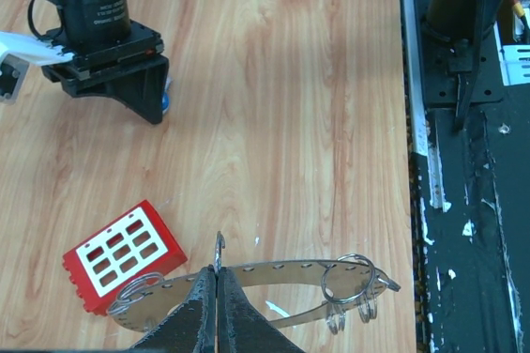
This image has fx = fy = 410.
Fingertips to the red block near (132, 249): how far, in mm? About 232 mm.
